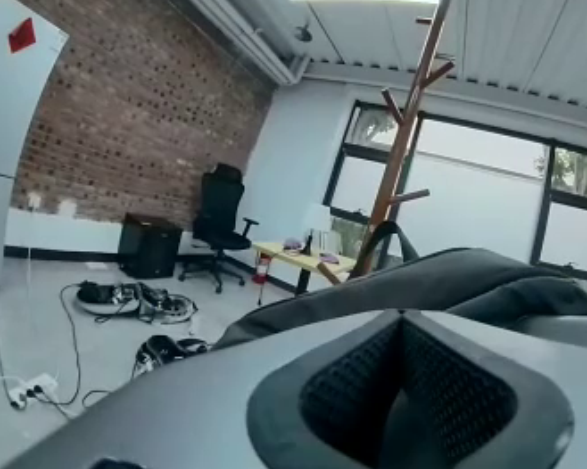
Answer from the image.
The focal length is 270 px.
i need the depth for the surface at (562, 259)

6 ft.

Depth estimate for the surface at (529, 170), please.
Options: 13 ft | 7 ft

7 ft

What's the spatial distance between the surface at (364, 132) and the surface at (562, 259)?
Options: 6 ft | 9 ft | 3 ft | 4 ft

9 ft

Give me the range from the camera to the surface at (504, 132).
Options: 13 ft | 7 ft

7 ft

